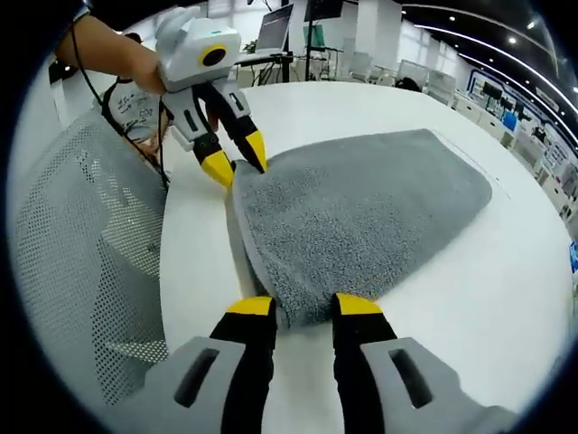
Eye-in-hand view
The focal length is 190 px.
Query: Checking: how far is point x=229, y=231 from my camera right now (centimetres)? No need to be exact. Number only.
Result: 17
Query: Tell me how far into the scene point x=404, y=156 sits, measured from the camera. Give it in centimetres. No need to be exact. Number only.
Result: 23
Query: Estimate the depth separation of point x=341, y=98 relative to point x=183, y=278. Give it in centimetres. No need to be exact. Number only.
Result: 33
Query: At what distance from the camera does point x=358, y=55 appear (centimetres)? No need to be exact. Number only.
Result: 238
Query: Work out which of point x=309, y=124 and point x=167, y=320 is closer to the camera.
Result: point x=167, y=320
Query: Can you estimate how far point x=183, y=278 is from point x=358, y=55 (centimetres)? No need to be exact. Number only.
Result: 374
